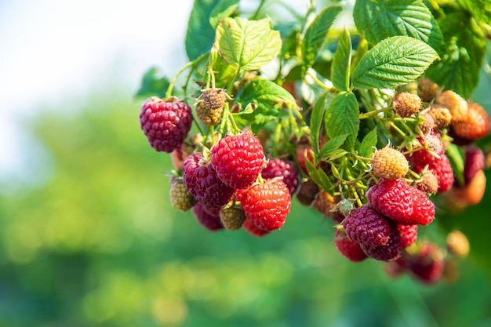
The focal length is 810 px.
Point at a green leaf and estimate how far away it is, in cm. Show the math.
Location: (393, 63)
Edges: (351, 78), (432, 49)
Apparent size = √((432 - 351)² + (78 - 49)²) = 86 px
Real size ≈ 3.4 cm
Depth = focal length · real size / apparent size = 810 · 3.4 / 86 = 32.0 cm
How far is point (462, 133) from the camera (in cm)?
36.3
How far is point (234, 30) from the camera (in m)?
0.329
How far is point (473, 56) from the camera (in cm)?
36.3
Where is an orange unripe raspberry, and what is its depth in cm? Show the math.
Location: (473, 123)
Edges: (460, 136), (485, 110)
Apparent size = √((485 - 460)² + (136 - 110)²) = 36 px
Real size ≈ 1.6 cm
Depth = focal length · real size / apparent size = 810 · 1.6 / 36 = 36.0 cm
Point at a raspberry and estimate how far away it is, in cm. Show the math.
Location: (165, 122)
Edges: (158, 97), (172, 150)
Apparent size = √((172 - 158)² + (150 - 97)²) = 55 px
Real size ≈ 2.3 cm
Depth = focal length · real size / apparent size = 810 · 2.3 / 55 = 33.9 cm
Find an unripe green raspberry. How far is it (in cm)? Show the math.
Location: (390, 164)
Edges: (373, 158), (409, 169)
Apparent size = √((409 - 373)² + (169 - 158)²) = 38 px
Real size ≈ 1.4 cm
Depth = focal length · real size / apparent size = 810 · 1.4 / 38 = 29.8 cm
